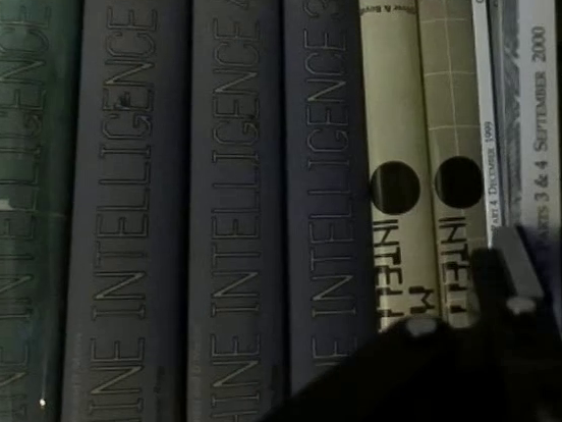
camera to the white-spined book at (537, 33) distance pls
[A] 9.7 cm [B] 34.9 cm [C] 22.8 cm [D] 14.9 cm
[D]
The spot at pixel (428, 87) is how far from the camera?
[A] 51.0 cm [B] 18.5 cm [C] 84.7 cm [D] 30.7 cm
[D]
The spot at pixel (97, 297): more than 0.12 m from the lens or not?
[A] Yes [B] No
[A]
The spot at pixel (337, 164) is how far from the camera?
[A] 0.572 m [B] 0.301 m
[B]
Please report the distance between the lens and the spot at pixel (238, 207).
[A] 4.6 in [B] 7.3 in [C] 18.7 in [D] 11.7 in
[D]
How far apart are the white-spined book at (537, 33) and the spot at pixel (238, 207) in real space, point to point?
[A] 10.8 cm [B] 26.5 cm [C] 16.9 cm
[C]
